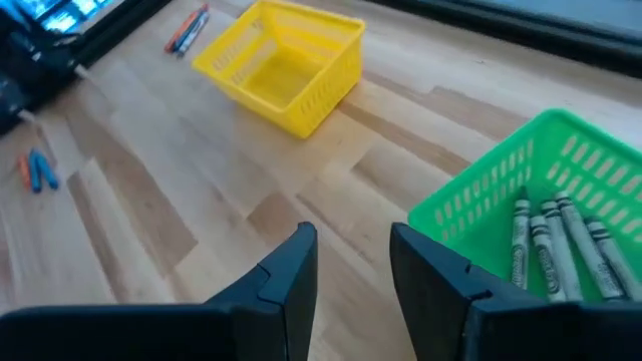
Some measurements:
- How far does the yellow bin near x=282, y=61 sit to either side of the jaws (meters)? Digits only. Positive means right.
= -0.064
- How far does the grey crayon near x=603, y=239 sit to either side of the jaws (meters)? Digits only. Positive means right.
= +0.149
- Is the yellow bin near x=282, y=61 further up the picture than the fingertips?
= yes
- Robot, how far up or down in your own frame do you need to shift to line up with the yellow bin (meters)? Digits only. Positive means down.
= -0.052
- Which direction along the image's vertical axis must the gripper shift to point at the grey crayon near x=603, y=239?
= down
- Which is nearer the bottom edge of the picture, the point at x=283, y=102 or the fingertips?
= the fingertips
